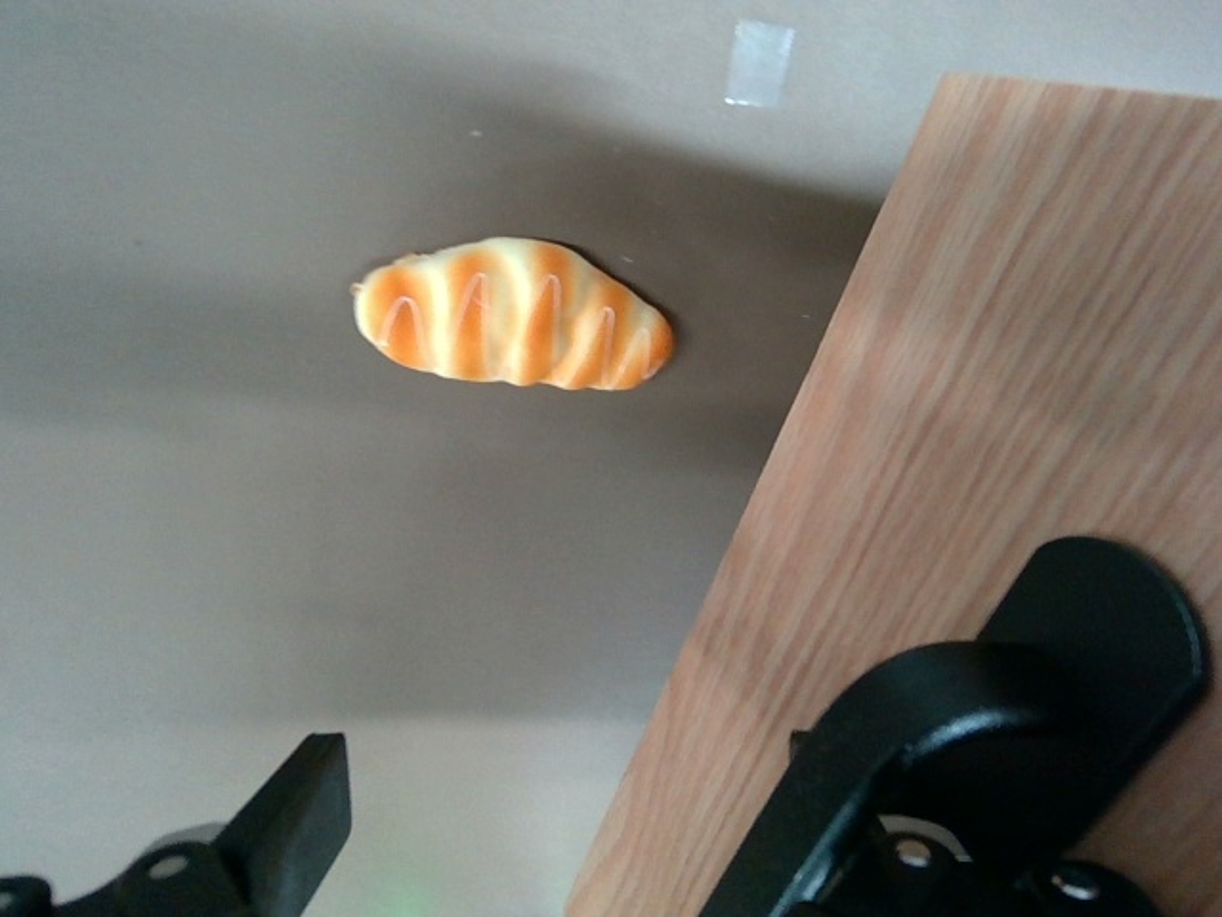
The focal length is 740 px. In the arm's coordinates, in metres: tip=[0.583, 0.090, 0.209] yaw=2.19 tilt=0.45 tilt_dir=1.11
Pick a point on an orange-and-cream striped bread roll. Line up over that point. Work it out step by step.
Orange-and-cream striped bread roll: pixel (510, 316)
Spot straight below the gripper: (489, 376)
Error right in the picture ≈ 0.011 m
Error up in the picture ≈ 0.025 m
Picture right, in the arm's axes = (cos(yaw), sin(yaw)) = (cos(2.19), sin(2.19)) = (-0.580, 0.814)
Picture up, in the arm's axes = (-sin(yaw), cos(yaw)) = (-0.814, -0.580)
Move = error right × picture right + error up × picture up = 0.011 × (-0.580, 0.814) + 0.025 × (-0.814, -0.580) = (-0.027, -0.006) m
Goal = tip + move = (0.583, 0.090) + (-0.027, -0.006) = (0.556, 0.084) m
Distance to move = √((-0.027)² + (-0.006)²) = 0.028 m
Already lined up (within 0.02 m)? 0.028 ≥ 0.02, so no
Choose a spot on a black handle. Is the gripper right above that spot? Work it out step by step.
Black handle: pixel (1072, 648)
Spot straight below the gripper: (489, 376)
Error right in the picture ≈ 0.069 m
Error up in the picture ≈ 0.052 m (measured in the arm's xy plane; from this camera angle, the point appears below the landing spot)
Picture right, in the arm's axes = (cos(yaw), sin(yaw)) = (cos(2.19), sin(2.19)) = (-0.580, 0.814)
Picture up, in the arm's axes = (-sin(yaw), cos(yaw)) = (-0.814, -0.580)
Move = error right × picture right + error up × picture up = 0.069 × (-0.580, 0.814) + 0.052 × (-0.814, -0.580) = (-0.082, 0.026) m
Goal = tip + move = (0.583, 0.090) + (-0.082, 0.026) = (0.501, 0.116) m
Distance to move = √((-0.082)² + 0.026²) = 0.086 m
Lined up (within 0.02 m)? 0.086 ≥ 0.02, so no
